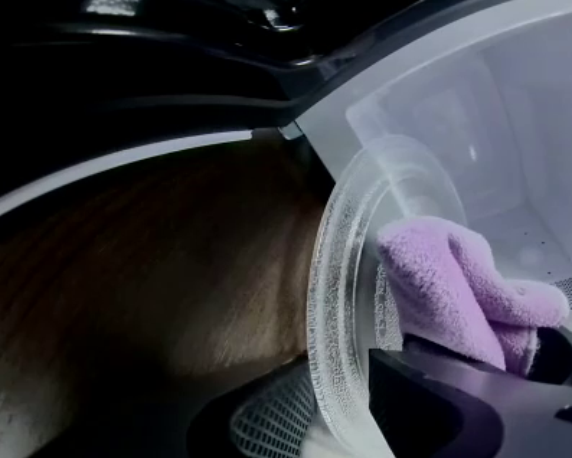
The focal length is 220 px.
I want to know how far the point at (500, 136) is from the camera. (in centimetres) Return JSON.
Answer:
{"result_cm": 22.9}
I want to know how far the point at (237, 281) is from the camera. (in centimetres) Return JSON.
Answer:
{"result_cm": 9.5}
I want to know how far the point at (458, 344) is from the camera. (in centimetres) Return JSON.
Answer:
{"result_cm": 6.7}
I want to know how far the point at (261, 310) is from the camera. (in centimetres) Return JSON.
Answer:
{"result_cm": 9.8}
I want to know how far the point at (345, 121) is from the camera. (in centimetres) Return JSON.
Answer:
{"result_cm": 12.4}
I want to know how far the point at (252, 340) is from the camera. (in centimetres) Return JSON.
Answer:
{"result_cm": 8.9}
